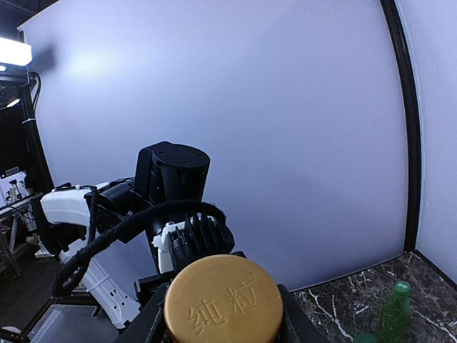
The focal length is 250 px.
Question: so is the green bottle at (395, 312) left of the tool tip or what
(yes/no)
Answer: no

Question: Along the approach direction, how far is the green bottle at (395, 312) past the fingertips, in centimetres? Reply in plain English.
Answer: Along the gripper's pointing direction, the green bottle at (395, 312) lies ahead of the fingertips by 10.9 cm.

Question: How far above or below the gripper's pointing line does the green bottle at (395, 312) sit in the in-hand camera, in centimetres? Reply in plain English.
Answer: On the wrist cam picture, the green bottle at (395, 312) is away from where the fingers aim, vertically, by 26.8 cm down.

